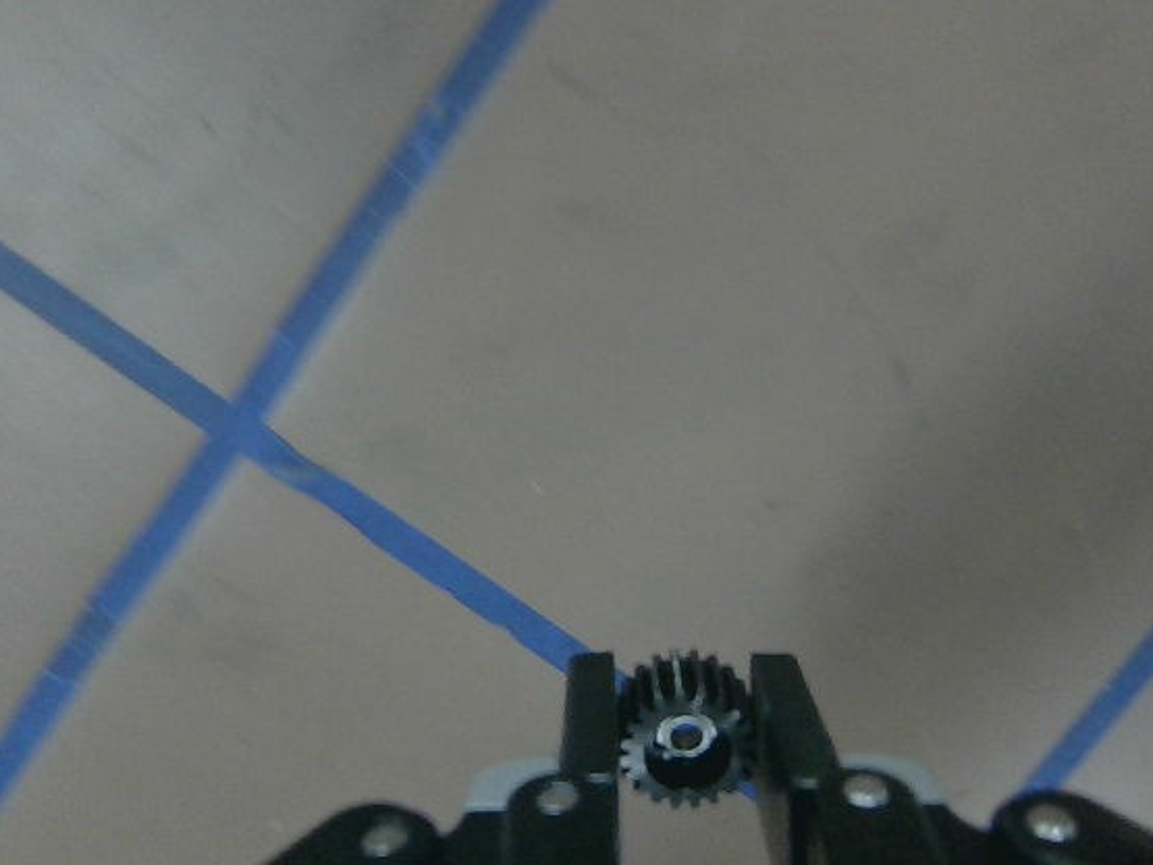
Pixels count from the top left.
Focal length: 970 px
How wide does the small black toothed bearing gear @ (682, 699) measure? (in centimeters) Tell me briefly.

It's about 1.7 centimeters across.

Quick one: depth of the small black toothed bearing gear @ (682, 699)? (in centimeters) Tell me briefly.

Approximately 13.9 centimeters.

